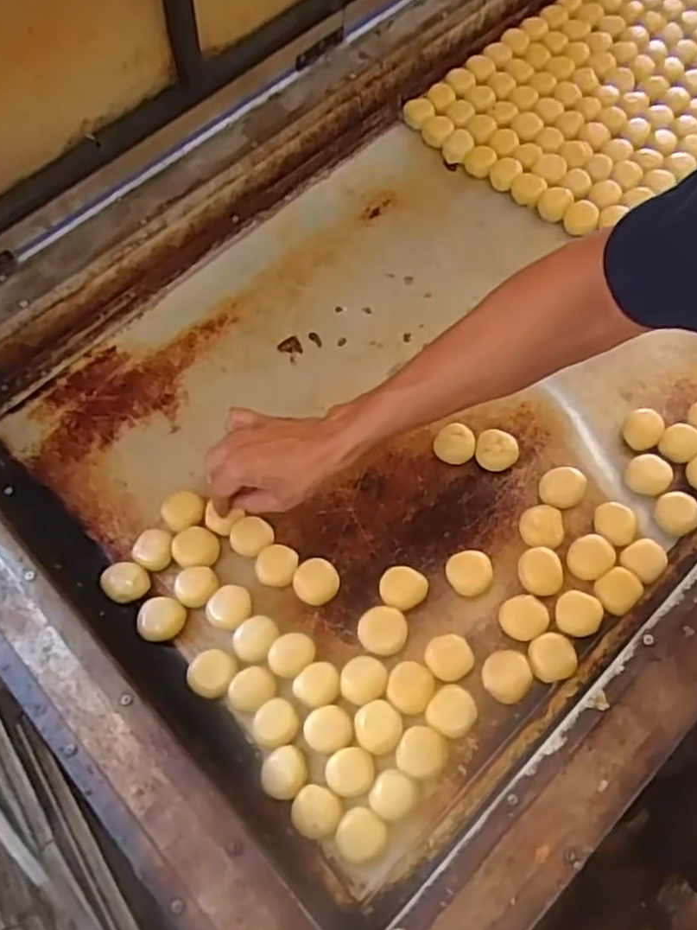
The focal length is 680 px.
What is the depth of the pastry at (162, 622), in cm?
59.1
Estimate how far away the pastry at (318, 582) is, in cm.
60.8
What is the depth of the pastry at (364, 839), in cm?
51.4
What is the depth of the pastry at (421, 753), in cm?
53.9
